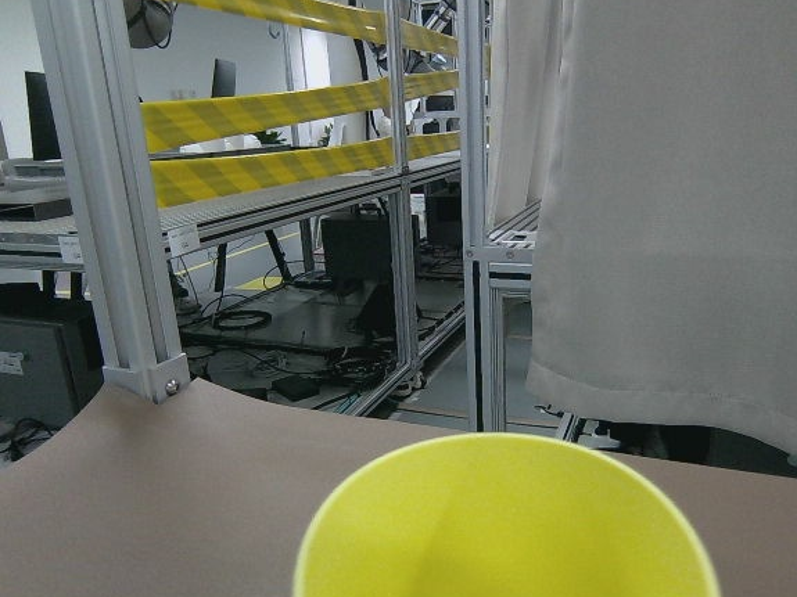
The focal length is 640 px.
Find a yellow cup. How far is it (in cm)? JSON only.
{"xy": [491, 540], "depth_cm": 16.8}
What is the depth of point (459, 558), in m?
0.168
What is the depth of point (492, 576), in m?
0.170
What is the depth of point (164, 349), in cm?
38.4
